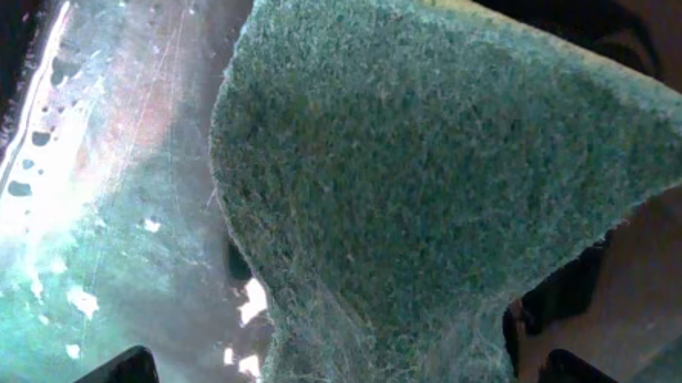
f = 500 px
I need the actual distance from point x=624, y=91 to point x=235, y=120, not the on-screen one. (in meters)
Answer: Roughly 0.05 meters in a straight line.
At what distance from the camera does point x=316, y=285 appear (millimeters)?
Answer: 80 millimeters from the camera.
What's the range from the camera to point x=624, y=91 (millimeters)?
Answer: Roughly 62 millimeters.
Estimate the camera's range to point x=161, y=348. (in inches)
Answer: Point x=161, y=348 sits about 5 inches away.
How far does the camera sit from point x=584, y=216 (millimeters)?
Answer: It's 67 millimeters away.
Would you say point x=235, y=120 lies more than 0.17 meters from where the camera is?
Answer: Nope
